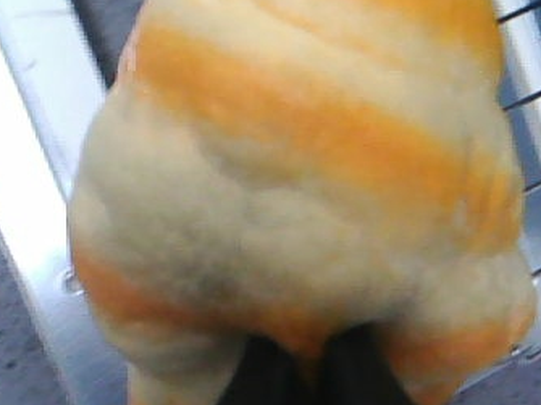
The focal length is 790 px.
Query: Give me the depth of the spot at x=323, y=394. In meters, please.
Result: 0.101
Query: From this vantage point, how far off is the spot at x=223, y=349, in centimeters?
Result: 11.8
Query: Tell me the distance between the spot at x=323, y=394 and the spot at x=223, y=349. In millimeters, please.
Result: 22
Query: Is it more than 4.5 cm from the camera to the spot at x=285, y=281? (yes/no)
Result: yes
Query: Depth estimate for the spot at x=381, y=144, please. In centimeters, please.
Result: 10.7
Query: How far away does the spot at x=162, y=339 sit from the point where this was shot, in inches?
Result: 4.7
